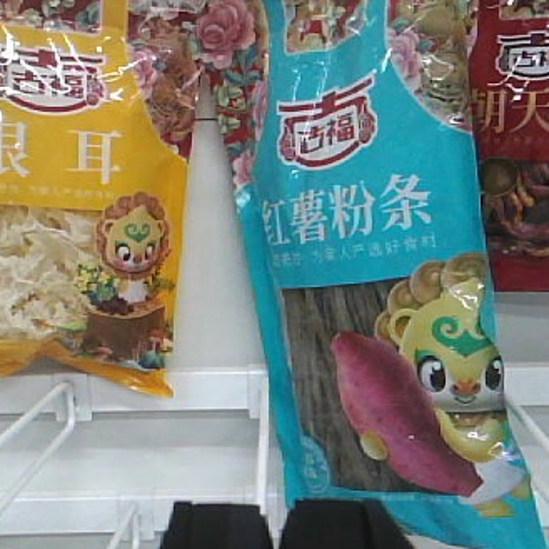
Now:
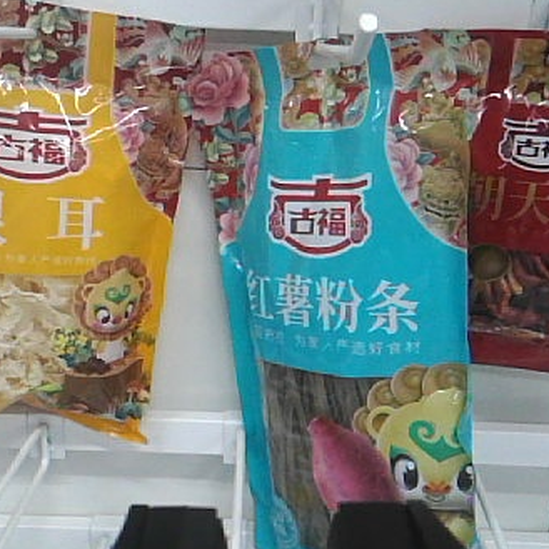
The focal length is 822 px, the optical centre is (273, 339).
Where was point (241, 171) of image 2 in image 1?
[251, 110]
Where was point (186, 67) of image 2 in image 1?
[194, 12]
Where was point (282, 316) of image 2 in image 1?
[299, 235]
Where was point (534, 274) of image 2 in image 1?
[544, 184]
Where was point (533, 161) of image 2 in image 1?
[530, 70]
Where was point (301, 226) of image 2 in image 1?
[311, 144]
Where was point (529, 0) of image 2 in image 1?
out of view
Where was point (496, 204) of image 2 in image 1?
[499, 117]
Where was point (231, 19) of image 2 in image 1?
out of view
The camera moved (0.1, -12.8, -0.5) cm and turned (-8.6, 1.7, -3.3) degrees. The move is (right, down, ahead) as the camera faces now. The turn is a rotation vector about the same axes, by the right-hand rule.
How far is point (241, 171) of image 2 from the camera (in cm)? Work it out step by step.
Same point in image 1: (251, 110)
Lens distortion: small
Without the rotation = (251, 110) rotated by (8.6, -1.7, 3.3) degrees = (242, -32)
Disparity in y = -32 - 171 = -203 px
Pixels from centre = -32 - 339 = -371 px
Depth = (focal length · move down - pixels from centre · move ahead) / disparity = (822 · (-12.8) - (-371) · (-0.5)) / (-203) = (-10521.6 - 185.5) / (-203) = -10707.1 / (-203) = 52.7 cm
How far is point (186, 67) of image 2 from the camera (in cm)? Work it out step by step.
Same point in image 1: (194, 12)
Lens distortion: small
Without the rotation = (194, 12) rotated by (8.6, -1.7, 3.3) degrees = (187, -148)
Disparity in y = -148 - 67 = -215 px
Pixels from centre = -148 - 339 = -487 px
Depth = (focal length · move down - pixels from centre · move ahead) / disparity = (822 · (-12.8) - (-487) · (-0.5)) / (-215) = (-10521.6 - 243.5) / (-215) = -10765.1 / (-215) = 50.1 cm
